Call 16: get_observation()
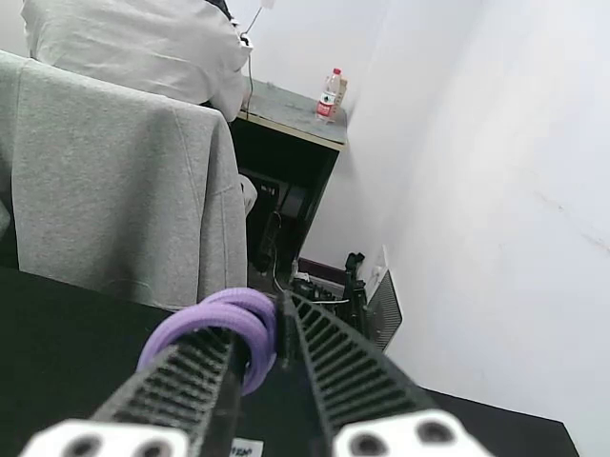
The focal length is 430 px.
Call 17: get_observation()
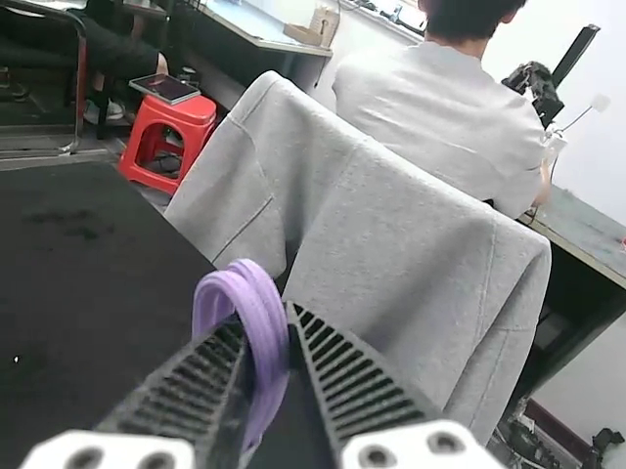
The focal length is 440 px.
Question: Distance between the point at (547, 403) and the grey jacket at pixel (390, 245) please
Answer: 156.5 cm

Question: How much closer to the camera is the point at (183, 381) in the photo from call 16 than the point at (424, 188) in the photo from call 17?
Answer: 45.5 cm

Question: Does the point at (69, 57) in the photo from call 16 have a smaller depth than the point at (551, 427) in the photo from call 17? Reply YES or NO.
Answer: YES

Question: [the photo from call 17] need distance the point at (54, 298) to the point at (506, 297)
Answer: 51.3 cm

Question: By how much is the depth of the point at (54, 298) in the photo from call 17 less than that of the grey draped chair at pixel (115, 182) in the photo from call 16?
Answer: 15.6 cm

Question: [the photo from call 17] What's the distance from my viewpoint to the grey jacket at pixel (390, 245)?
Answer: 57.7 cm

